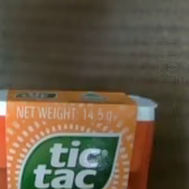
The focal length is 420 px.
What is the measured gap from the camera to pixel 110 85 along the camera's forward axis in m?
0.108

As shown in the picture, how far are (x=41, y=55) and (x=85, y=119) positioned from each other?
0.088 feet

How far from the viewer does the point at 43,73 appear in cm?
10.5

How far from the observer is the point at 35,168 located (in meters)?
0.084

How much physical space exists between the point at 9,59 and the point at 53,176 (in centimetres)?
3.3

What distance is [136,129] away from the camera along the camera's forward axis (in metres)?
0.087

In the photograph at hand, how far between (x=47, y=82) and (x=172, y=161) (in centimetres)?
3.9

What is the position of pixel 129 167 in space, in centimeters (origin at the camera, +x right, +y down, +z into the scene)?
(0.7, 1.5, 8.8)

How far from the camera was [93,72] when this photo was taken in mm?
107

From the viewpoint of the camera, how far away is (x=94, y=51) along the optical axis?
0.106m

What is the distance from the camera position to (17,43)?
0.102m

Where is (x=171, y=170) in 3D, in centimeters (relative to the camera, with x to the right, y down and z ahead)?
(2.0, 2.0, 11.6)

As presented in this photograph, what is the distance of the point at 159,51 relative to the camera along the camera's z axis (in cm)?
10.9

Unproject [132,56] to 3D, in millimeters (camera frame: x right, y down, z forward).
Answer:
(9, -10, 108)

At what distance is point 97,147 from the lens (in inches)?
3.37
